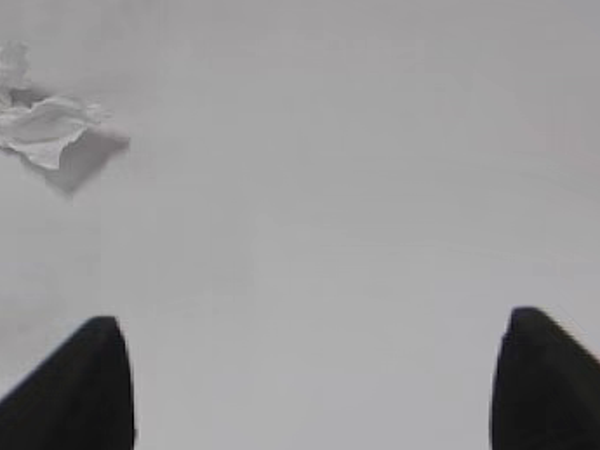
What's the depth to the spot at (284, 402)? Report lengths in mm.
Approx. 359 mm
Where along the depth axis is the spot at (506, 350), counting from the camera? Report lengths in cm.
Approx. 11.1 cm
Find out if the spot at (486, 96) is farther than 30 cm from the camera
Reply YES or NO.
YES
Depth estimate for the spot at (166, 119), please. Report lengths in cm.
Approx. 45.5 cm
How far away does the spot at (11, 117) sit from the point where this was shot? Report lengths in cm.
Approx. 42.1 cm
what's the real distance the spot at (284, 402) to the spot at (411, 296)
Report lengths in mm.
Approx. 78 mm
